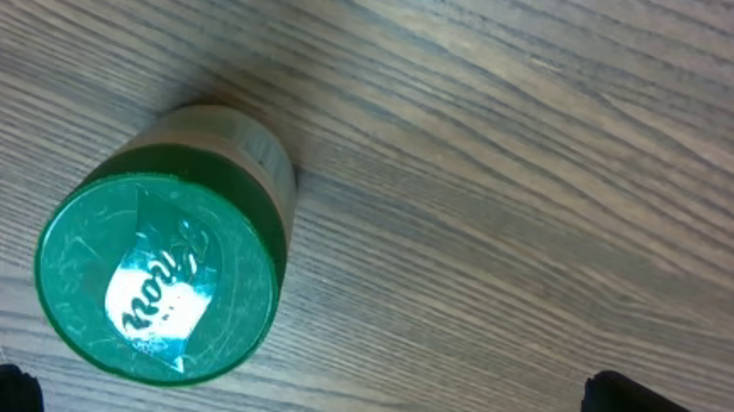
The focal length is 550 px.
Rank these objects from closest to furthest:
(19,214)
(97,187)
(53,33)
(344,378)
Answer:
(97,187)
(53,33)
(19,214)
(344,378)

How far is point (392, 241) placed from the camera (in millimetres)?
236

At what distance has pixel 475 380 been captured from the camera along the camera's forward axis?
266 mm

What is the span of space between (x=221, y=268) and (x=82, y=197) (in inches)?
1.53

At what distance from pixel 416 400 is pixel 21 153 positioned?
207mm

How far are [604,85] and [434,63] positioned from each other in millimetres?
66

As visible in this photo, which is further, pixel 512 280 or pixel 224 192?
pixel 512 280

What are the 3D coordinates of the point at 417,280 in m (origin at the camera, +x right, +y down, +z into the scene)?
(0.022, 0.032, 0.243)

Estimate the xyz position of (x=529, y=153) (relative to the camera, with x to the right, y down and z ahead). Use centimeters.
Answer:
(6.4, -2.1, 22.6)

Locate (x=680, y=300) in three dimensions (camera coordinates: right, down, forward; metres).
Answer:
(0.139, 0.042, 0.257)

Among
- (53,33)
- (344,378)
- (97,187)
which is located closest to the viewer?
(97,187)

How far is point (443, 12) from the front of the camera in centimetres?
20.3

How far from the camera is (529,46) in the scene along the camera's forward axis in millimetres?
210

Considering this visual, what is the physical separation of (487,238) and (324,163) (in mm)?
76

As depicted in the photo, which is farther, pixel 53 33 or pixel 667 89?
pixel 667 89

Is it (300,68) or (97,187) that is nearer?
(97,187)

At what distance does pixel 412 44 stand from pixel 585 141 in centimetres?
8.0

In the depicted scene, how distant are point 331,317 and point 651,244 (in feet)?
0.464

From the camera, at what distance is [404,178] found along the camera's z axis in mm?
225

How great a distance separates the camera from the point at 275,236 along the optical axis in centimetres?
15.0

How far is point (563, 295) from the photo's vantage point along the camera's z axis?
0.825ft

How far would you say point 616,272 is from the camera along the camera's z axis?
24.9cm

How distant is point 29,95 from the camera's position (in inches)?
7.91
